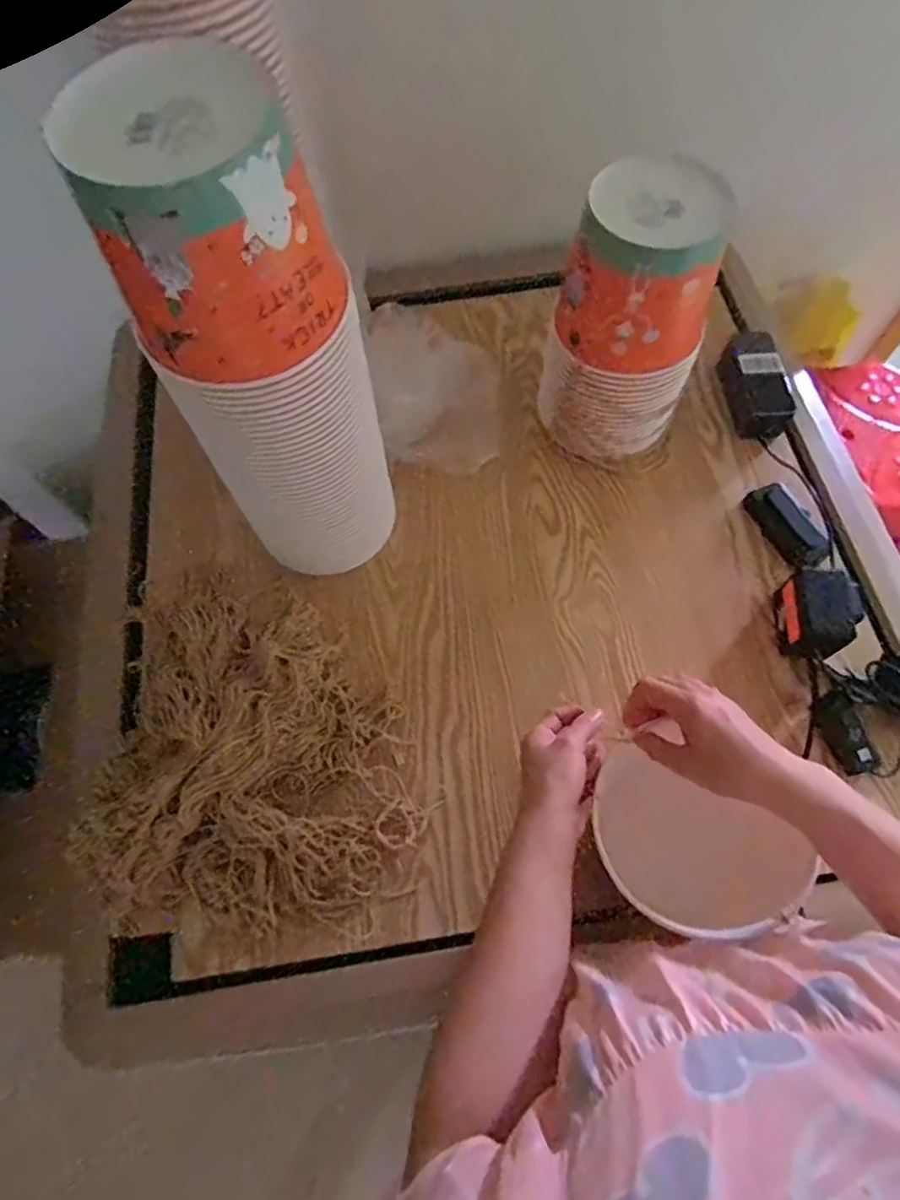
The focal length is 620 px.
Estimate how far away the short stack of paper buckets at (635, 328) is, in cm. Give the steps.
Endpoints: (674, 155), (594, 461)
True size ≈ 32.9 cm
Apparent size = sqrt((674 - 594)^2 + (461 - 155)^2) = 316 px
Depth = focal length * true size / apparent size = 620 * 32.9 / 316 = 64.6 cm
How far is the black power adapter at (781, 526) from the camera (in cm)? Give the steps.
Endpoints: (754, 489), (818, 565)
True size ≈ 11.1 cm
Apparent size = sqrt((818 - 754)^2 + (565 - 489)^2) = 99 px
Depth = focal length * true size / apparent size = 620 * 11.1 / 99 = 69.5 cm
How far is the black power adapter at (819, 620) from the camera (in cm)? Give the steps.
Endpoints: (773, 612), (864, 612)
True size ≈ 9.2 cm
Apparent size = 864 - 773 = 91 px
Depth = focal length * true size / apparent size = 620 * 9.2 / 91 = 62.7 cm
